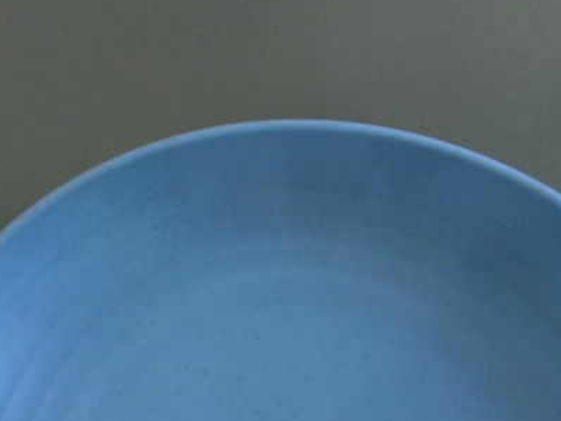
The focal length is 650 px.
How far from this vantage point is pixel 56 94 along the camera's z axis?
7.60 inches

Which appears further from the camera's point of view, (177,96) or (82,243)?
(177,96)

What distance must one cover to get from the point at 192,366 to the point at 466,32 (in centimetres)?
12.0

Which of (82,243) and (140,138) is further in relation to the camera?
(140,138)

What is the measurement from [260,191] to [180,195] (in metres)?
0.021

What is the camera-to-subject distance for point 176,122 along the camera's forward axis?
7.44 inches

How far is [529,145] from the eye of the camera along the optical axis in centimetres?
17.9

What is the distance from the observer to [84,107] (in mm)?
192

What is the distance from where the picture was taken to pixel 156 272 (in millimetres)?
177

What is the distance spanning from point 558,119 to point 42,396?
0.523 ft

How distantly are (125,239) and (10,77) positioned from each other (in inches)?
2.68

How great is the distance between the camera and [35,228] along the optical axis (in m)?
0.159

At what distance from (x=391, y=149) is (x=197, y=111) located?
0.062 metres

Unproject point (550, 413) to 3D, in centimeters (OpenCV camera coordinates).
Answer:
(6.8, 5.2, 16.9)

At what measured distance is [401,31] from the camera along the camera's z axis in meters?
0.185

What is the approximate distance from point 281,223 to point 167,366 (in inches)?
2.03

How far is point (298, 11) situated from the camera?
0.617 feet

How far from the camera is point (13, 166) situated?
193 millimetres

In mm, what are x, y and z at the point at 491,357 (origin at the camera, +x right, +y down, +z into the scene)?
(55, 38, 172)

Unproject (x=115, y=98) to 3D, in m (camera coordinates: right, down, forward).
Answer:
(-0.049, -0.033, 0.191)
